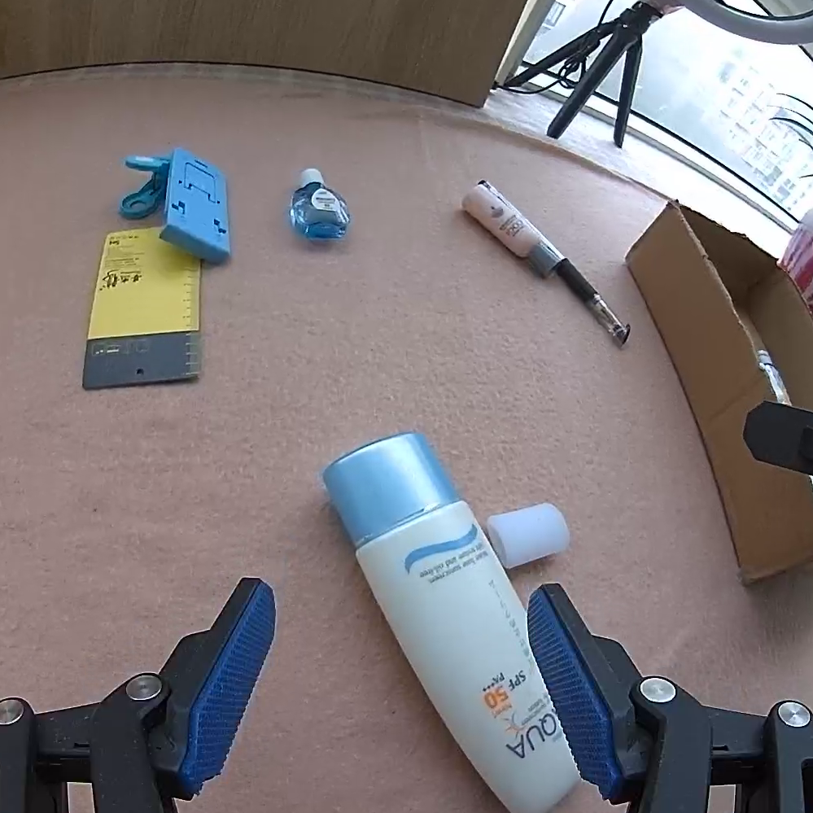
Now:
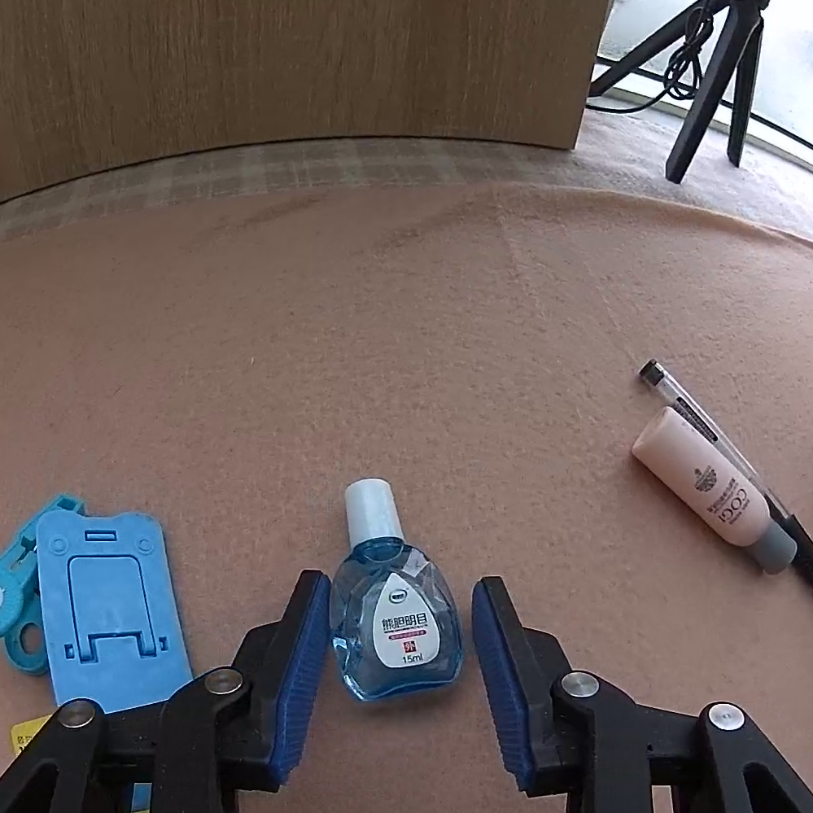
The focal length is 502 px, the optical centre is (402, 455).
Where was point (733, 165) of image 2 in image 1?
[615, 146]
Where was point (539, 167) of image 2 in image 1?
[454, 109]
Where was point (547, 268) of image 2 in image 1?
[438, 144]
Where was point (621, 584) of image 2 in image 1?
[443, 245]
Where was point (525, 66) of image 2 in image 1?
[457, 52]
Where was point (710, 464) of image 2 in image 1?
[501, 206]
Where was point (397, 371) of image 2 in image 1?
[346, 156]
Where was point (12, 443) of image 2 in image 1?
[139, 148]
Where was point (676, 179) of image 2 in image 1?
[554, 136]
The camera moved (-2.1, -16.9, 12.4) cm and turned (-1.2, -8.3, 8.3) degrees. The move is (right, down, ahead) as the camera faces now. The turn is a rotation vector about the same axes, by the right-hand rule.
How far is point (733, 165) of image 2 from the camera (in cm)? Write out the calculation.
Match in image 1: (615, 146)
Lens distortion: too large to triangulate
Depth ~ 31.6 cm
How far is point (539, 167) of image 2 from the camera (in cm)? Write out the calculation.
Match in image 1: (454, 109)
Lens distortion: too large to triangulate
Depth ~ 24.0 cm
